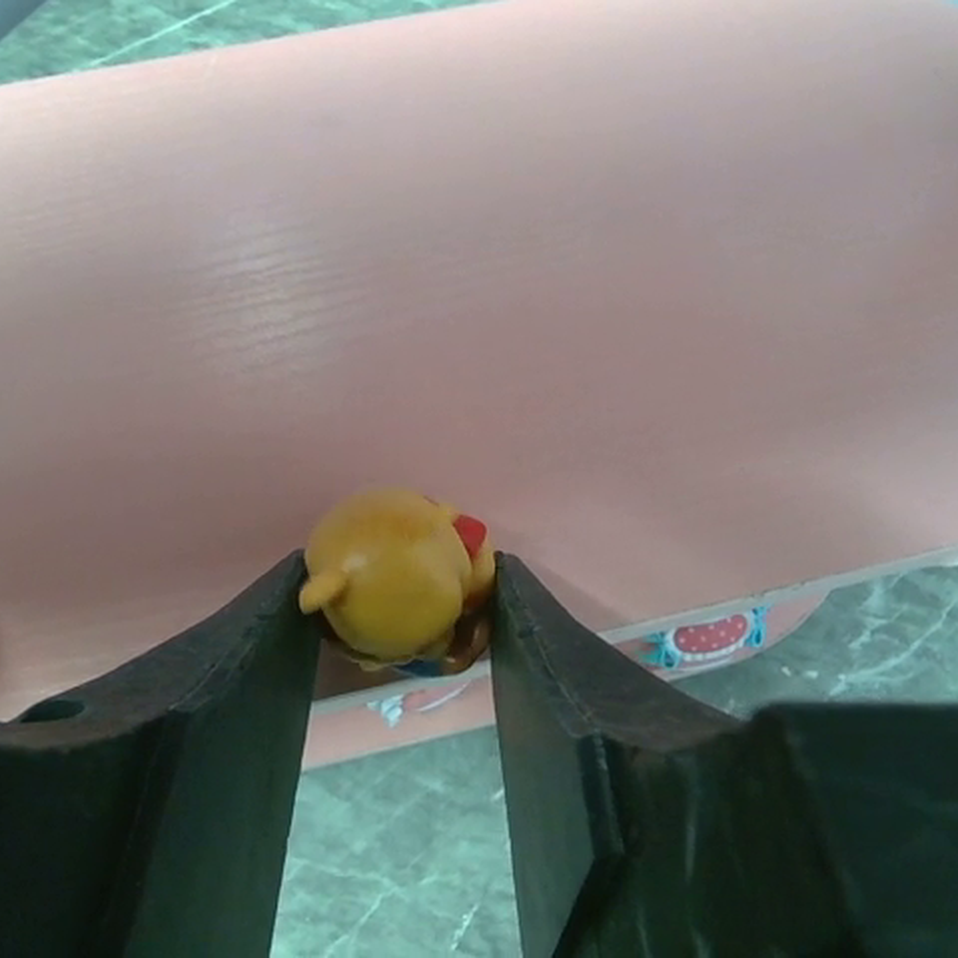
is the orange bear thinner than 0.04 meters across
yes
